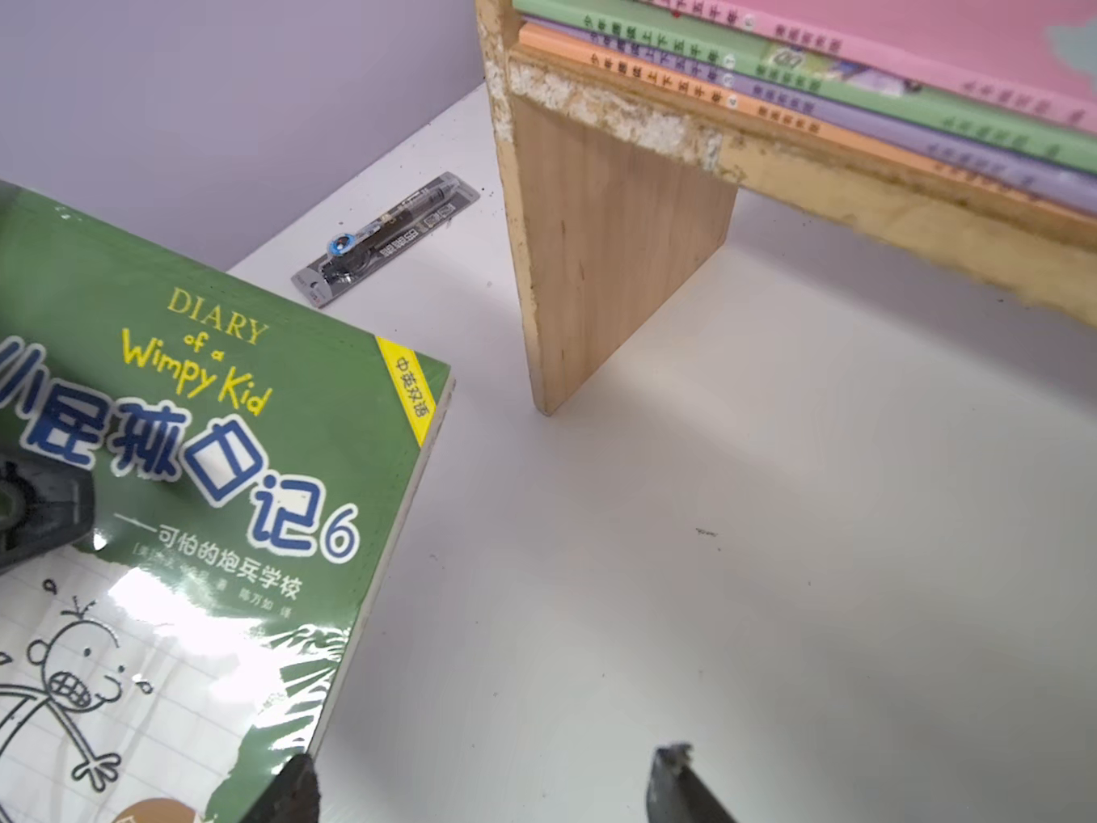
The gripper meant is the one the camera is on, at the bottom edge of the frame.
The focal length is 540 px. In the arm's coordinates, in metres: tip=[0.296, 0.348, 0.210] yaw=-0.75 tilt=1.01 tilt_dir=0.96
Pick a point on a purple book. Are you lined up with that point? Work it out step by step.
Purple book: at (1081, 190)
Going straight down, the gripper lands at: (569, 808)
Error right in the image ~ 0.125 m
Error up in the image ~ 0.096 m
Image right, in the arm's axes = (cos(yaw), sin(yaw)) = (cos(-0.75), sin(-0.75)) = (0.732, -0.682)
Image up, in the arm's axes = (-sin(yaw), cos(yaw)) = (0.682, 0.732)
Move = error right * image right + error up * image up = 0.125 * (0.732, -0.682) + 0.096 * (0.682, 0.732) = (0.157, -0.015) m
Target = tip + move = (0.296, 0.348) + (0.157, -0.015) = (0.453, 0.333) m
Distance to move = sqrt(0.157**2 + (-0.015)**2) = 0.158 m
Lined up (within 0.02 m)? 0.158 >= 0.02, so no
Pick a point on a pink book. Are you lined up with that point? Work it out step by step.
Pink book: at (1075, 78)
Going straight down, the gripper lands at: (569, 808)
Error right in the image ~ 0.125 m
Error up in the image ~ 0.112 m
Image right, in the arm's axes = (cos(yaw), sin(yaw)) = (cos(-0.75), sin(-0.75)) = (0.732, -0.682)
Image up, in the arm's axes = (-sin(yaw), cos(yaw)) = (0.682, 0.732)
Move = error right * image right + error up * image up = 0.125 * (0.732, -0.682) + 0.112 * (0.682, 0.732) = (0.168, -0.003) m
Target = tip + move = (0.296, 0.348) + (0.168, -0.003) = (0.464, 0.345) m
Distance to move = sqrt(0.168**2 + (-0.003)**2) = 0.168 m
Lined up (within 0.02 m)? 0.168 >= 0.02, so no
